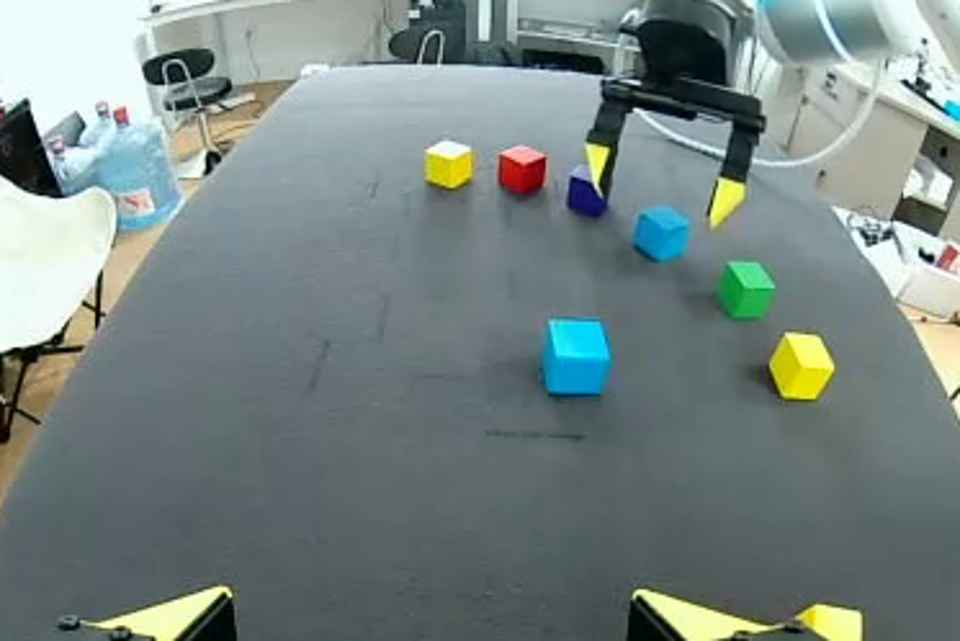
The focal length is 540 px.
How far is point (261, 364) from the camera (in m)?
0.322
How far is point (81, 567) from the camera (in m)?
0.233
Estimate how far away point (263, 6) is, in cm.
252.9
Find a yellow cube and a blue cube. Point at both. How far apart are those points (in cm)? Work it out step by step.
Yellow cube: at (801, 364), depth ≈ 27.5 cm
Blue cube: at (577, 351), depth ≈ 28.3 cm
Offset in the image plane ≈ 14.8 cm
Depth offset = 28.3 - 27.5 = 0.8 cm
Straight-line distance = sqrt(offset in the image plane^2 + depth offset^2) = sqrt(14.8^2 + 0.8^2) = 14.8 cm
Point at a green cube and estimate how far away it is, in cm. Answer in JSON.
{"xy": [745, 287], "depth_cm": 32.2}
